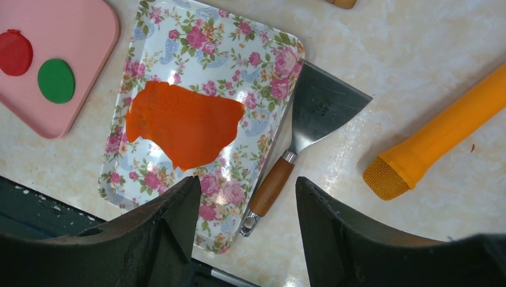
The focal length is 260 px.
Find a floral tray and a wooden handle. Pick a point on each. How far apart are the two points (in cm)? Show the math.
Floral tray: pixel (203, 49), depth: about 32.0 cm
Wooden handle: pixel (271, 186), depth: about 31.2 cm
Offset across the image: about 18.9 cm
Depth offset = 32.0 - 31.2 = 0.8 cm
Straight-line distance = sqrt(offset across the image^2 + depth offset^2) = sqrt(18.9^2 + 0.8^2) = 18.9 cm
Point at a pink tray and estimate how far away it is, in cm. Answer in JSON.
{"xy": [69, 27], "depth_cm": 35.3}
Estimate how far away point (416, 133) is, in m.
0.272
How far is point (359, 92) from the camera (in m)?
0.294
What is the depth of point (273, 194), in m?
0.314
